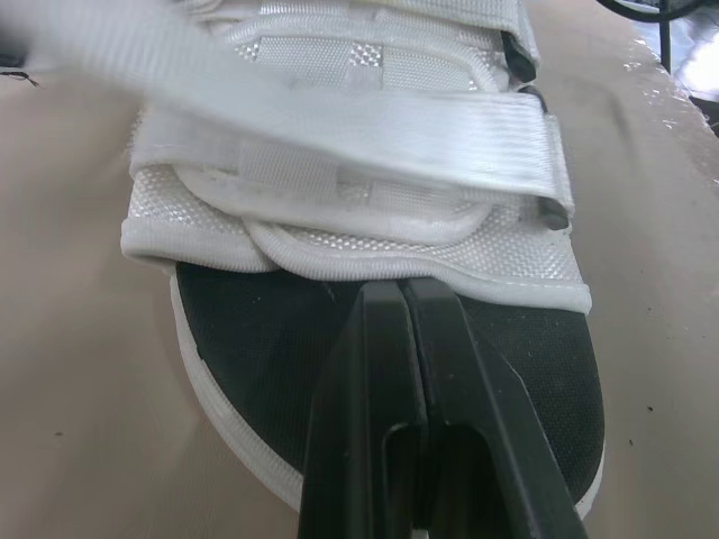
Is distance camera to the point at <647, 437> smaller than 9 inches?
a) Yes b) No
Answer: a)
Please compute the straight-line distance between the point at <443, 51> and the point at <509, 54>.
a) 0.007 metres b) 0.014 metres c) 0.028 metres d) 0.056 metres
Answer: c)
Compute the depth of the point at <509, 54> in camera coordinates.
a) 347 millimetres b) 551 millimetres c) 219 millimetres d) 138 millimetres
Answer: d)
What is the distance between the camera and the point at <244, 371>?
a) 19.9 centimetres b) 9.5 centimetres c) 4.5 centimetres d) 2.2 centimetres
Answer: b)
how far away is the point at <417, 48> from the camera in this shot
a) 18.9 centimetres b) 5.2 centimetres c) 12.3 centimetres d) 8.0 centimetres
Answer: c)
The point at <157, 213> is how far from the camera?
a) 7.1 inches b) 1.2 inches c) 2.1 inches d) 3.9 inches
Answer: d)
